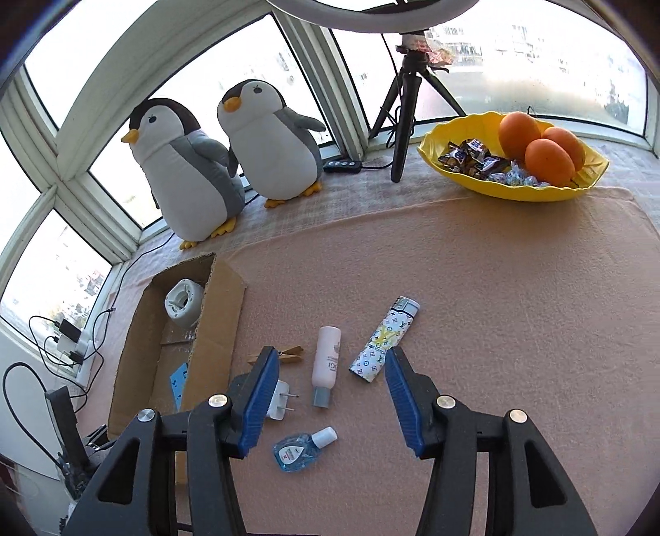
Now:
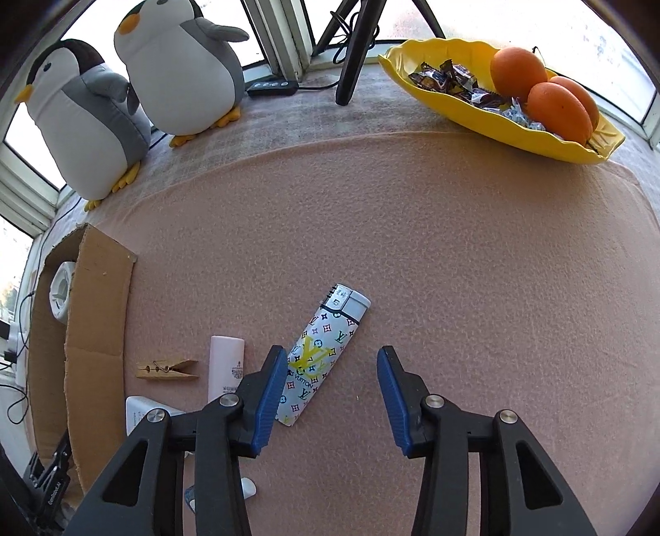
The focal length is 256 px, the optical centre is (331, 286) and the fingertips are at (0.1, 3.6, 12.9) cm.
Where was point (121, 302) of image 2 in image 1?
[236, 314]
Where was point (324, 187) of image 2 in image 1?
[389, 241]
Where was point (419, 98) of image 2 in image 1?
[444, 175]
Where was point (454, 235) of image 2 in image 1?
[471, 266]
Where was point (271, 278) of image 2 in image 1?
[358, 297]
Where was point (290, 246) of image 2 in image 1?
[370, 278]
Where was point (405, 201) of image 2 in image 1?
[440, 247]
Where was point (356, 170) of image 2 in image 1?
[409, 229]
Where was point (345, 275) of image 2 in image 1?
[404, 292]
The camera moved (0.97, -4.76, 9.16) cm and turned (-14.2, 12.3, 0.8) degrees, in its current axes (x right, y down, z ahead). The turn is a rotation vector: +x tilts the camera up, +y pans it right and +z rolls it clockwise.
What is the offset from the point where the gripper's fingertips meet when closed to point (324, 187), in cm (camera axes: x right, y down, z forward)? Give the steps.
Match in image 1: (389, 241)
Lens distortion: too large to triangulate
Estimated depth ≈ 17.3 cm
Right of the camera ≈ -0.5 cm
Down from the camera ≈ -7.1 cm
From the fingertips = (right, down, depth) − fingertips = (-0.5, -7.1, 17.3) − (0.1, 3.6, 12.9) = (-0.6, -10.7, 4.4) cm
Between the fingers? no
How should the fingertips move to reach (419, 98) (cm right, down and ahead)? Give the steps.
Match in image 1: (444, 175)
Lens distortion: too large to triangulate
Estimated depth ≈ 14.9 cm
Right of the camera ≈ 6.8 cm
Down from the camera ≈ -14.6 cm
From the fingertips = (right, down, depth) − fingertips = (6.8, -14.6, 14.9) − (0.1, 3.6, 12.9) = (6.7, -18.2, 2.0) cm
Between the fingers? no
